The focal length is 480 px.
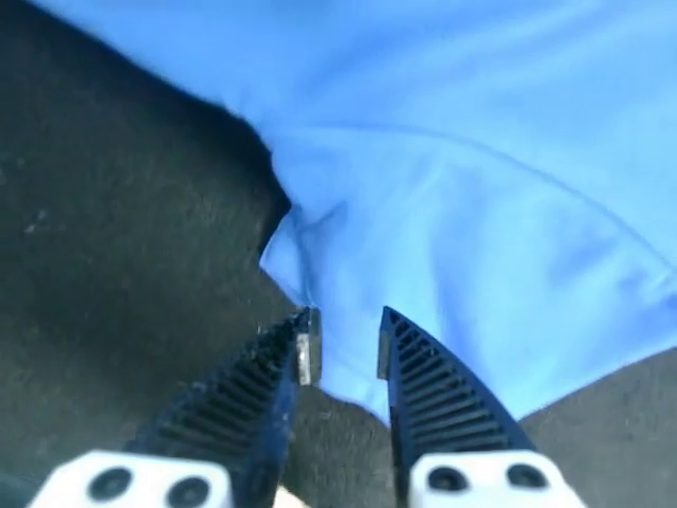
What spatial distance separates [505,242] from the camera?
0.146 meters

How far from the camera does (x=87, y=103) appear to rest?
0.133 meters

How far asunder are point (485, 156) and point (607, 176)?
3.5 centimetres

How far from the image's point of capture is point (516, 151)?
13.4cm

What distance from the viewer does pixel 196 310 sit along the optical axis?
0.161 meters

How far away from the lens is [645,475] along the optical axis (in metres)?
0.189

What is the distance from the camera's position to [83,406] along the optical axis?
18.2 cm

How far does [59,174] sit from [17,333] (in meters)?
0.066

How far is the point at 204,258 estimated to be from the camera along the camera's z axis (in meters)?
0.152

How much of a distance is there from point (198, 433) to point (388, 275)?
0.247ft

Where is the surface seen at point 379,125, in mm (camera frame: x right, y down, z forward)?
(8, -36, 132)

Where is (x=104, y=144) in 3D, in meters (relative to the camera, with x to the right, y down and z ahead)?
(-0.071, -0.032, 0.137)

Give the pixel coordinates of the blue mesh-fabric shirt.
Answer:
[476,159]

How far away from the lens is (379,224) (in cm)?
14.3

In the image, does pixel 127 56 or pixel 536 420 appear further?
pixel 536 420

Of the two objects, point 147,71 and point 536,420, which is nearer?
point 147,71

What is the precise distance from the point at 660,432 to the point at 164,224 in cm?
19.2
